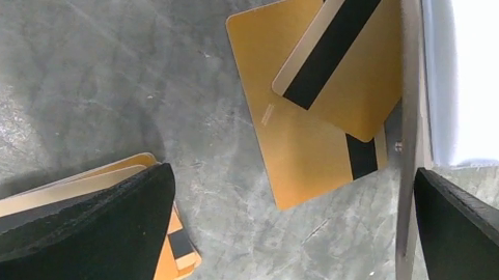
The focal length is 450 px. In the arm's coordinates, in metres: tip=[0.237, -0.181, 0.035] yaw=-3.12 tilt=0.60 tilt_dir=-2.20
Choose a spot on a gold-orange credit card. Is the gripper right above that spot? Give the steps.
Gold-orange credit card: at (338, 80)
Going straight down, the gripper lands at: (267, 142)
Gap right in the image ≈ 0.028 m
Gap up in the image ≈ 0.021 m
Image right, in the arm's axes = (cos(yaw), sin(yaw)) = (cos(-3.12), sin(-3.12)) = (-1.000, -0.022)
Image up, in the arm's axes = (-sin(yaw), cos(yaw)) = (0.022, -1.000)
Move = gap right × image right + gap up × image up = 0.028 × (-1.000, -0.022) + 0.021 × (0.022, -1.000) = (-0.028, -0.022) m
New position = tip + move = (0.237, -0.181) + (-0.028, -0.022) = (0.209, -0.203) m
Distance to move = √((-0.028)² + (-0.022)²) = 0.036 m
Lined up (within 0.02 m)? 0.036 ≥ 0.02, so no
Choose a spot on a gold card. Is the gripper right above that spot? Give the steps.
Gold card: at (316, 158)
Going straight down, the gripper lands at: (267, 142)
Gap right in the image ≈ 0.021 m
Gap up in the image ≈ -0.011 m
Image right, in the arm's axes = (cos(yaw), sin(yaw)) = (cos(-3.12), sin(-3.12)) = (-1.000, -0.022)
Image up, in the arm's axes = (-sin(yaw), cos(yaw)) = (0.022, -1.000)
Move = gap right × image right + gap up × image up = 0.021 × (-1.000, -0.022) + (-0.011) × (0.022, -1.000) = (-0.021, 0.011) m
New position = tip + move = (0.237, -0.181) + (-0.021, 0.011) = (0.216, -0.170) m
Distance to move = √((-0.021)² + 0.011²) = 0.024 m
Lined up (within 0.02 m)? 0.024 ≥ 0.02, so no
